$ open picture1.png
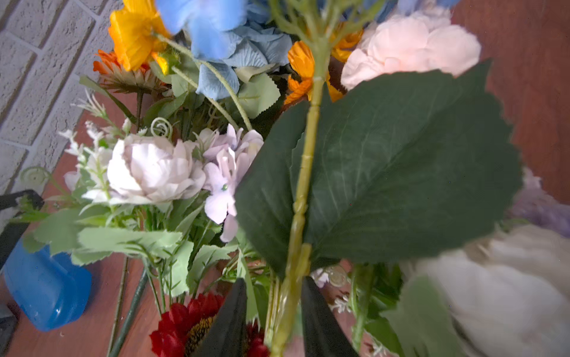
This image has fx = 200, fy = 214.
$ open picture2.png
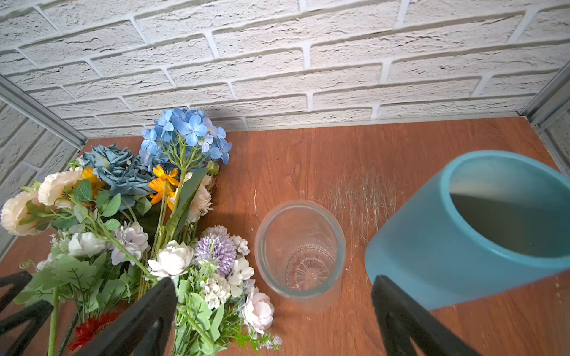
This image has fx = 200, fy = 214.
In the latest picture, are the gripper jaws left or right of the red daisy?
Right

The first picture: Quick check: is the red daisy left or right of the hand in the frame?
Left

